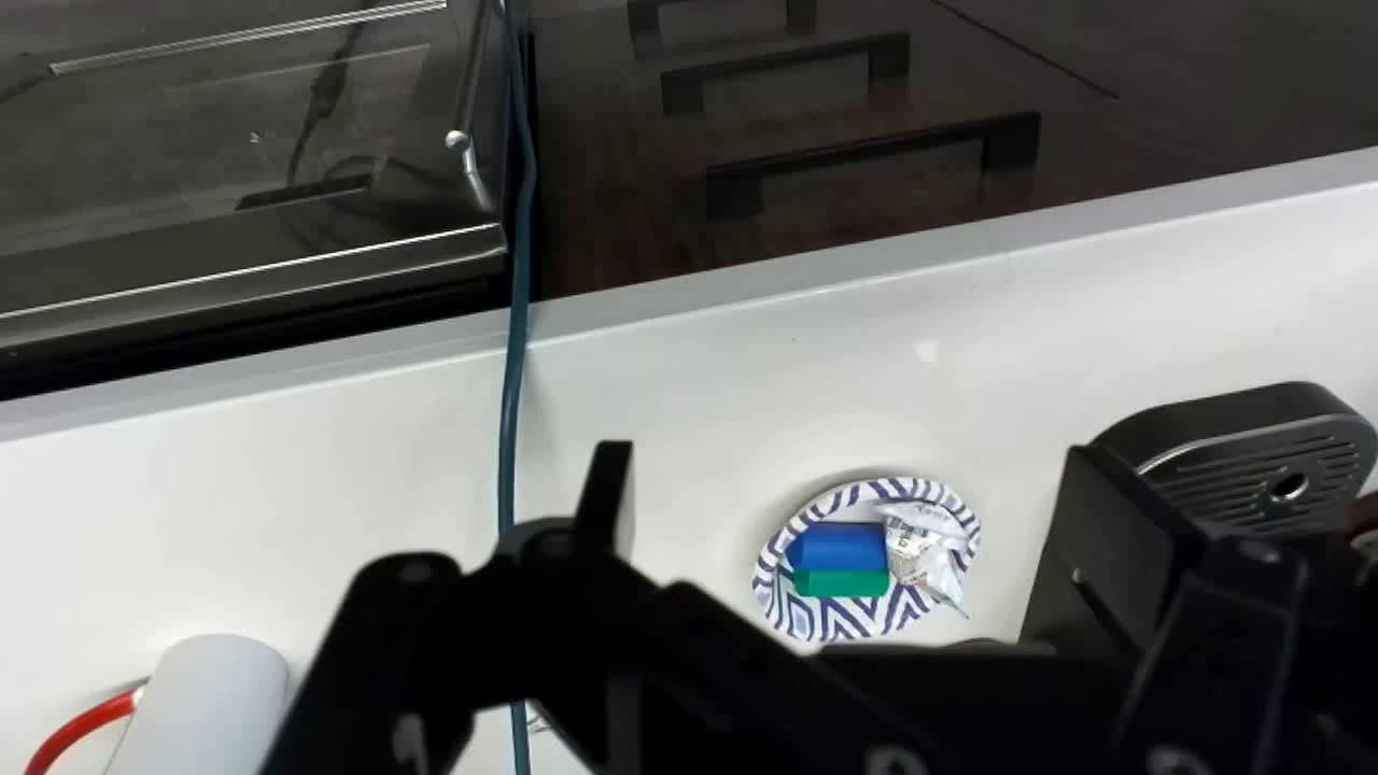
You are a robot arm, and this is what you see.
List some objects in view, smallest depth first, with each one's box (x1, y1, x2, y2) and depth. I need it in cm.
1. white cylinder: [106, 635, 289, 775], 45.3 cm
2. white plastic wrapper: [877, 501, 969, 616], 48.8 cm
3. blue block: [786, 522, 888, 570], 50.3 cm
4. green block: [793, 569, 891, 597], 51.5 cm
5. blue patterned plate: [751, 477, 981, 642], 53.7 cm

